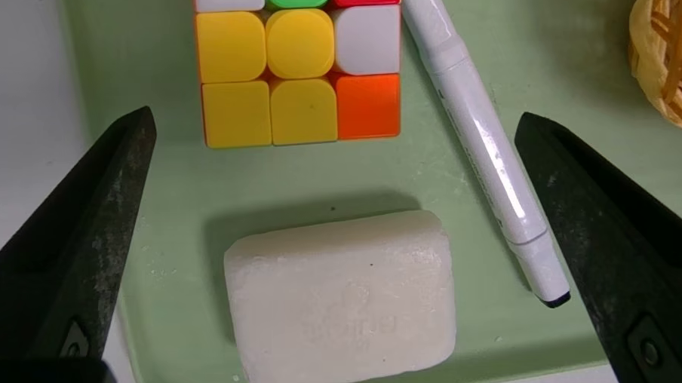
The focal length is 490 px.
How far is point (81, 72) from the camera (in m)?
0.180
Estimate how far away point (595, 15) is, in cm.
19.5
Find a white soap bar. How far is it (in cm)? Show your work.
Location: (339, 285)
Endpoints: (232, 319), (453, 285)
Size in the image = sqrt((453 - 232)**2 + (319 - 285)**2) = 224 px
Real size ~ 8.4 cm
Distance from the camera = focal length * real size / size in the image = 490 * 8.4 / 224 = 18.4 cm
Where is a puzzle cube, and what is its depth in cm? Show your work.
Location: (299, 64)
Endpoints: (196, 44), (399, 35)
Size in the image = sqrt((399 - 196)**2 + (44 - 35)**2) = 203 px
Real size ~ 5.5 cm
Distance from the camera = focal length * real size / size in the image = 490 * 5.5 / 203 = 13.3 cm
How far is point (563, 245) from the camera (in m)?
0.102
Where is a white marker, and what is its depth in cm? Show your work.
Location: (446, 59)
Endpoints: (465, 149), (503, 131)
Size in the image = sqrt((503 - 465)**2 + (149 - 131)**2) = 42 px
Real size ~ 1.6 cm
Distance from the camera = focal length * real size / size in the image = 490 * 1.6 / 42 = 18.7 cm
